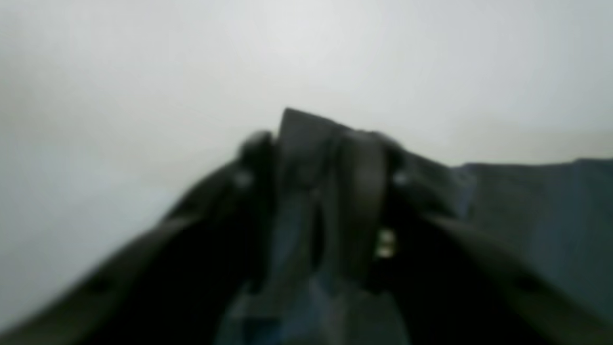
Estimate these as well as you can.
How far is the surface at (x=50, y=263) from me, looking through this camera? A rough figure will do.
Answer:
11 centimetres
What's the range from the camera to the surface at (x=248, y=4)? A rough figure will do.
Answer:
11 centimetres
Can you tell if the surface at (x=311, y=15) is more than 19 centimetres away from the camera? Reply YES or NO.
Answer:
NO
distance from camera to the surface at (x=430, y=3)? A rough figure will do.
Answer:
12 centimetres
